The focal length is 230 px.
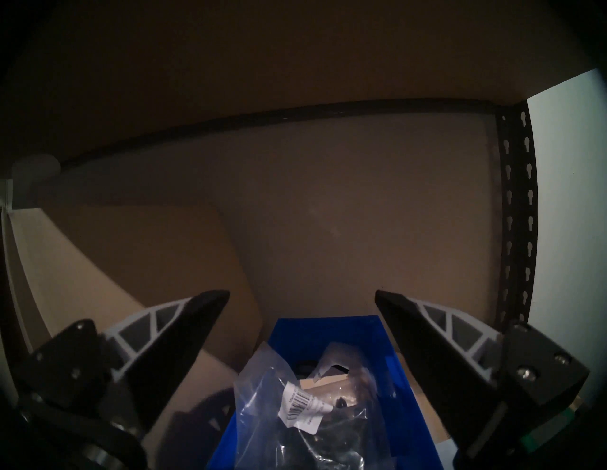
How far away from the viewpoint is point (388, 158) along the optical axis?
0.314m

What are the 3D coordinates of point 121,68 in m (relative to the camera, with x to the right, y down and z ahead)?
(-0.142, -0.130, 0.143)

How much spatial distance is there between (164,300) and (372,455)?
0.559ft

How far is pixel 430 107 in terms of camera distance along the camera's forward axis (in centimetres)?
28.8

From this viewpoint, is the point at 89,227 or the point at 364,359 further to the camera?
the point at 364,359

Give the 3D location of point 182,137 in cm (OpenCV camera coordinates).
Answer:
(-18.2, -14.6, 33.2)

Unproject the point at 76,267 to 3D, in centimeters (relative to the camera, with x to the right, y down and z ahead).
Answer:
(-11.8, 1.8, 10.0)

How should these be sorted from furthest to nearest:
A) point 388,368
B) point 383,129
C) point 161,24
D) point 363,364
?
point 383,129 → point 363,364 → point 388,368 → point 161,24

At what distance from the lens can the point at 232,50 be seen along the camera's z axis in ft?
0.516

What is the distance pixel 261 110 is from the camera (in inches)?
11.50

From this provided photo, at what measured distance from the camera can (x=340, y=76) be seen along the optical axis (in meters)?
0.217

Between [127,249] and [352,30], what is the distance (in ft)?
0.724

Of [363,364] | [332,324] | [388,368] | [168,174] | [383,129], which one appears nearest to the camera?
[388,368]

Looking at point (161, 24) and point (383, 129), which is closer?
point (161, 24)

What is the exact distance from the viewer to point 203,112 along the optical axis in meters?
0.272

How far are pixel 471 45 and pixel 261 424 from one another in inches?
12.32

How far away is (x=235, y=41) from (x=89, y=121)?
213 millimetres

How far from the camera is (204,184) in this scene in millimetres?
342

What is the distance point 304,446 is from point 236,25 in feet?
0.881

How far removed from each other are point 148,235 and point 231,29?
0.524ft

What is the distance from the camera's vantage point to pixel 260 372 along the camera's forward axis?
0.444ft

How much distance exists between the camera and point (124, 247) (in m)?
0.140

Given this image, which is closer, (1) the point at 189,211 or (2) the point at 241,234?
(1) the point at 189,211
